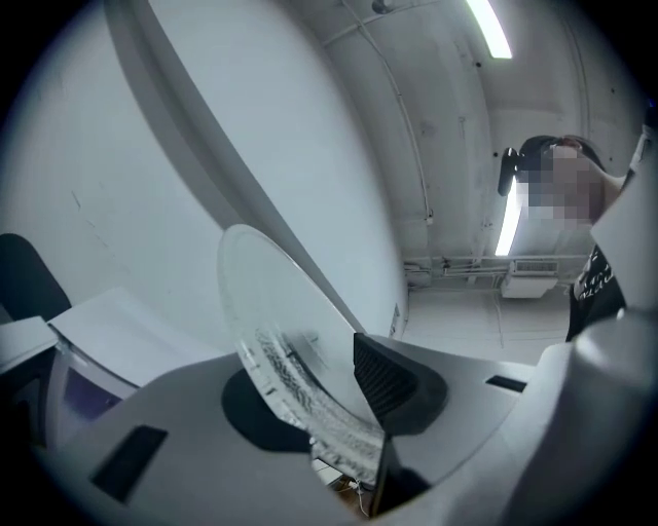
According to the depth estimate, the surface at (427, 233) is 2.06 meters from the camera.
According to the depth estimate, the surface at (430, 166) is 1.57 meters from the camera.
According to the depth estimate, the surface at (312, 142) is 0.73 meters from the camera.
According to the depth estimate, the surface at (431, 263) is 2.36 meters from the camera.
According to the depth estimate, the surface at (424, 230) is 2.04 meters from the camera.
